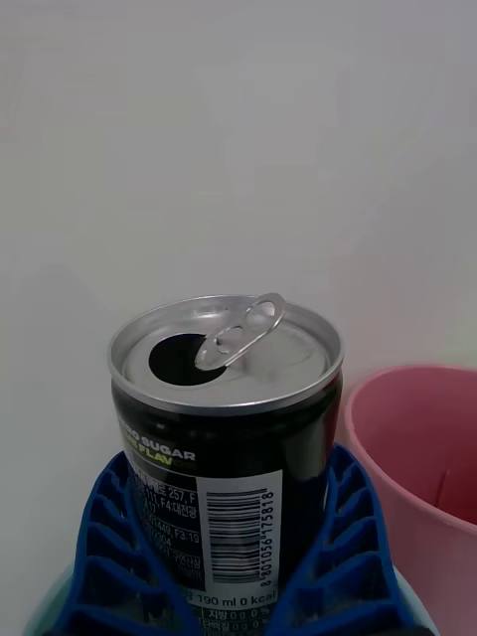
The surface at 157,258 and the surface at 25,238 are 66 mm apart.
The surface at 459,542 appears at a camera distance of 197 mm.
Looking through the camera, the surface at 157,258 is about 218 mm away.
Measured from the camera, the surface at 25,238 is 189 mm away.
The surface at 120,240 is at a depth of 207 mm.
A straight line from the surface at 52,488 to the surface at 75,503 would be 20 mm long.
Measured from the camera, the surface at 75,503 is 252 mm away.
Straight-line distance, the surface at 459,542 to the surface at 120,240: 234 mm.
